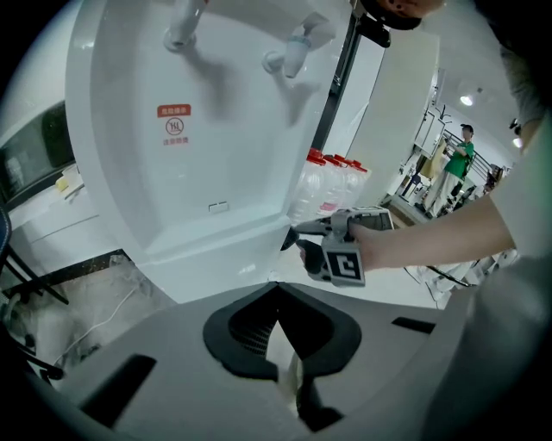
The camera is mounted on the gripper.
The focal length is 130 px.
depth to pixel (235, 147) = 0.16 metres.
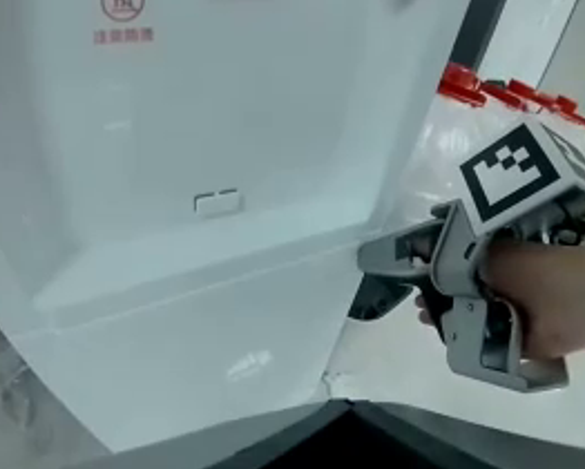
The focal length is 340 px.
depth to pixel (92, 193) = 0.18 metres.
